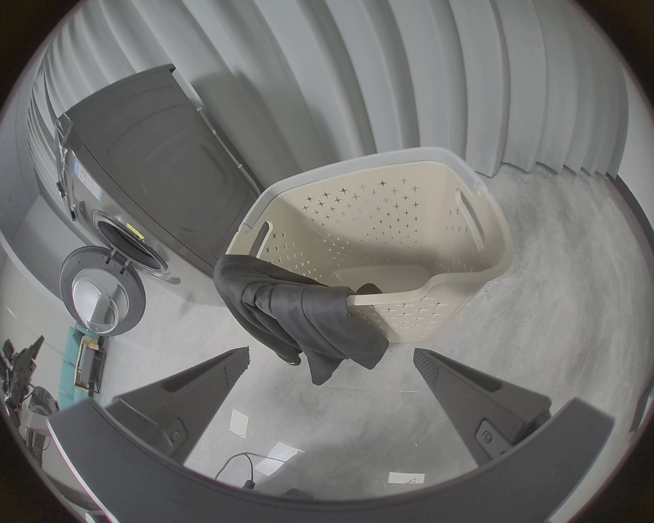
(1) Is the surface at <176, 249> more remote from the camera than the surface at <323, 326>?
A. Yes
B. No
Solution: A
(2) Is the surface at <257, 331> more remote from the camera than the surface at <396, 338>?
A. Yes
B. No
Solution: B
(3) Is the surface at <278, 407> more remote from the camera than the surface at <310, 136>?
A. No
B. Yes
Solution: A
